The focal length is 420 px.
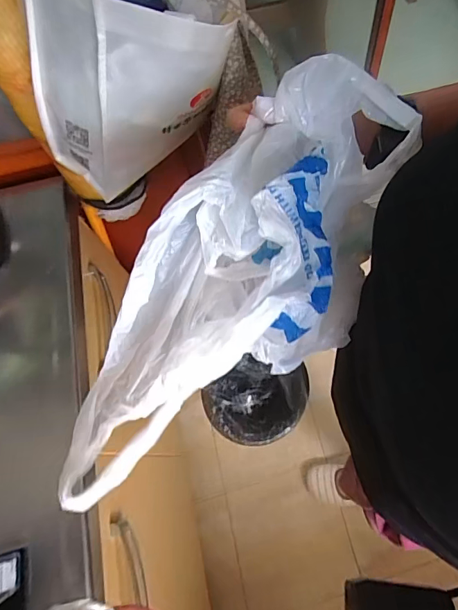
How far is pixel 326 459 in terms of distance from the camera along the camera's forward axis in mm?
1342

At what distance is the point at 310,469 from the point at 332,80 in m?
1.223

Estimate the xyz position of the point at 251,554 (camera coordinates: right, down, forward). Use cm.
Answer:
(7.5, 67.7, 129.9)

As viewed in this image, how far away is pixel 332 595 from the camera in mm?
1272

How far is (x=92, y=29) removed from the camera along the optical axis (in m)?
0.352

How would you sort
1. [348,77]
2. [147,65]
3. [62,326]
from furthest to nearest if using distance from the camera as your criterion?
[62,326] > [147,65] > [348,77]

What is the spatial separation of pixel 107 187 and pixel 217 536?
3.623 ft

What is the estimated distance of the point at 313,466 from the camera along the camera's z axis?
1.336 metres

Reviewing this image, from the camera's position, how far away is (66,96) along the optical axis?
44.3 centimetres

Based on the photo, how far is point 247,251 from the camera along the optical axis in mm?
306

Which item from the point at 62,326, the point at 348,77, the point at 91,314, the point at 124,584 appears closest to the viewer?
the point at 348,77

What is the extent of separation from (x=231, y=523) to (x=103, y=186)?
1098 millimetres

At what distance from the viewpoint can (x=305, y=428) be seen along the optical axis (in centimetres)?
134.2

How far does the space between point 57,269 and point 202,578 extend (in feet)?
2.942

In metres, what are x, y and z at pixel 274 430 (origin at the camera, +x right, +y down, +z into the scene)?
(0.120, 0.305, 1.120)

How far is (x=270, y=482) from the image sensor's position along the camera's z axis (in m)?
1.334

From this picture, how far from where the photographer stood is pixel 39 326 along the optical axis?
91.7cm

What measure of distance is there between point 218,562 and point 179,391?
1.191m

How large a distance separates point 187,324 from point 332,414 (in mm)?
1108

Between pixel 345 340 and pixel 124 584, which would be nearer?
pixel 345 340

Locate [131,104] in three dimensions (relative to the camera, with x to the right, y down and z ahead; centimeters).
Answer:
(-9.9, -20.7, 42.0)

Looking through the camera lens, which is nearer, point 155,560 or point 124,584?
point 124,584

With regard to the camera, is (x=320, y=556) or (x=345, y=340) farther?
(x=320, y=556)
